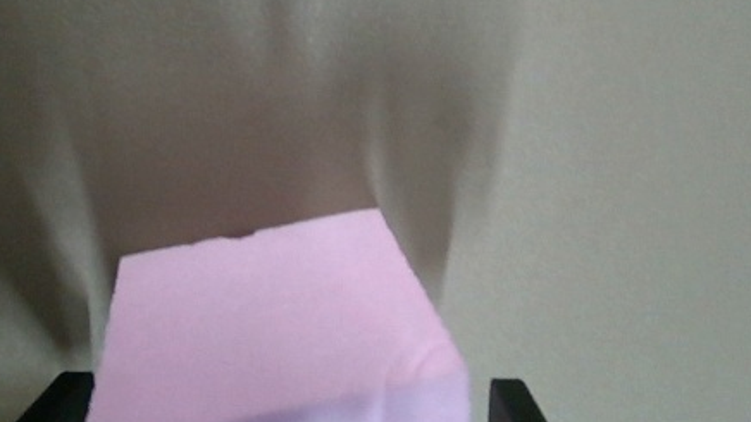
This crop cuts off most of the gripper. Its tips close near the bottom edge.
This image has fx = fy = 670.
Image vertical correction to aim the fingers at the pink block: Up
